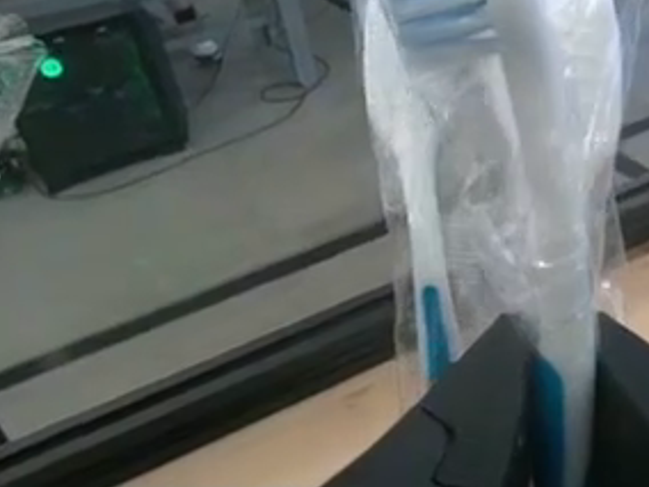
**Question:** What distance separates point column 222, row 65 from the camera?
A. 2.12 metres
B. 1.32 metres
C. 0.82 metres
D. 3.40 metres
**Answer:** D

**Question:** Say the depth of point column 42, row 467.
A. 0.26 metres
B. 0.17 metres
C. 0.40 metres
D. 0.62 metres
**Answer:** A

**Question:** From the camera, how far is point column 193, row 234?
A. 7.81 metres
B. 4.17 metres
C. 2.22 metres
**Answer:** C

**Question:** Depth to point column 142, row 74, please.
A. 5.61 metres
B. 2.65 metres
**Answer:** B

